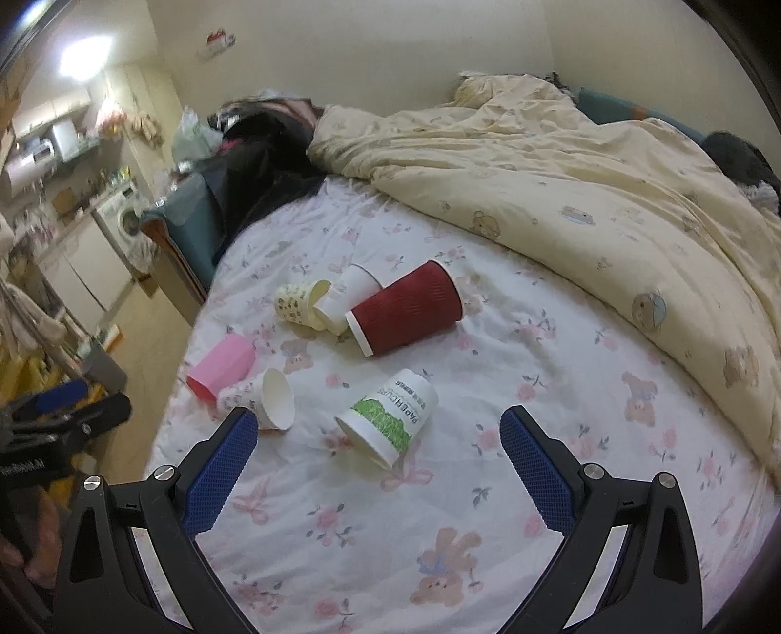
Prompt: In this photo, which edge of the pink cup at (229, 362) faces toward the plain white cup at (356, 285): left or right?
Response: Right.

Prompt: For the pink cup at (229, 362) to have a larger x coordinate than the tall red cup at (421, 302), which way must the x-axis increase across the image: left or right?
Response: Left.

